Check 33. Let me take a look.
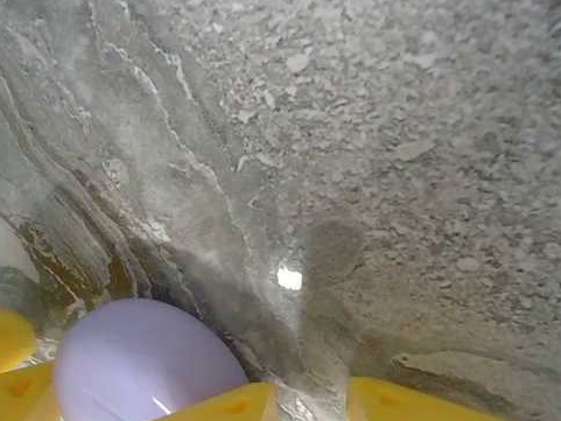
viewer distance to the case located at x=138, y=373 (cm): 9
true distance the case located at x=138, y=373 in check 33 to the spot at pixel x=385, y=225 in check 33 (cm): 6
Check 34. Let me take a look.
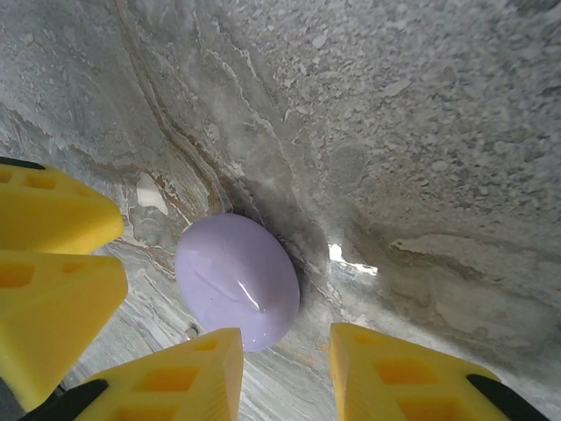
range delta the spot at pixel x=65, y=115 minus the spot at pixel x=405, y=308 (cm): 8
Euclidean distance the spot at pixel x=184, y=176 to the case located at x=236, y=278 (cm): 5
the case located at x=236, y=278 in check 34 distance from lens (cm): 10
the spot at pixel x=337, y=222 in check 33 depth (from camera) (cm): 8
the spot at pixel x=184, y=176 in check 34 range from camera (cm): 13
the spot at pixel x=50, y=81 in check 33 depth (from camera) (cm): 10
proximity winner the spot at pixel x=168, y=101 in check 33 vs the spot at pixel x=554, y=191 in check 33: spot at pixel x=554, y=191 in check 33
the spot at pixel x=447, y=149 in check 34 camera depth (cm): 8
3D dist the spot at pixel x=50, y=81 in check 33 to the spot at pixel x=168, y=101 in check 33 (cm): 3
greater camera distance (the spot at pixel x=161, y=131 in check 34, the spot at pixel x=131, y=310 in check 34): spot at pixel x=131, y=310 in check 34
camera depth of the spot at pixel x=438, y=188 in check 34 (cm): 8
